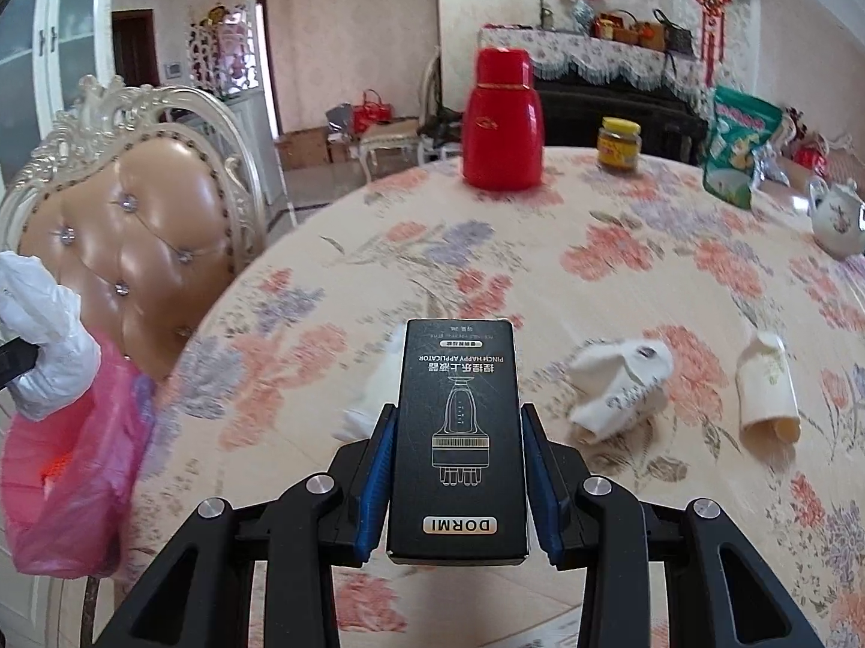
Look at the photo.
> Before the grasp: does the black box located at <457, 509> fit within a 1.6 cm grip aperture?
No
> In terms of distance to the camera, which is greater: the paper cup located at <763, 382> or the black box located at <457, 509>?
paper cup
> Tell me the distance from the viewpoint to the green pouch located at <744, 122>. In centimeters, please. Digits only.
49.3
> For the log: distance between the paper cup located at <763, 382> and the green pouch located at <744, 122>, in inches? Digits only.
24.9
